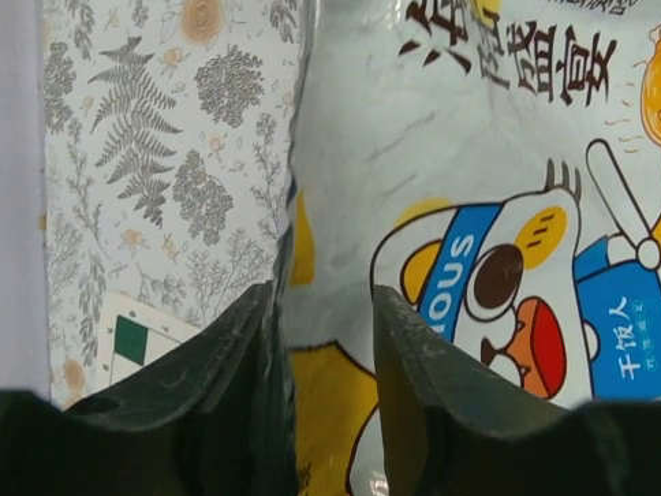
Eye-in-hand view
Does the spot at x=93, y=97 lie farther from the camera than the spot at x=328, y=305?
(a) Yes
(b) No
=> (a)
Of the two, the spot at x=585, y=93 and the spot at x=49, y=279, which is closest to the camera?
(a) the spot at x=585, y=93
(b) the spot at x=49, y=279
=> (a)
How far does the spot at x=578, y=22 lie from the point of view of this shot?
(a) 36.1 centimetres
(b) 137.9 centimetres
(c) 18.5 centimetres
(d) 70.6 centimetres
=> (c)
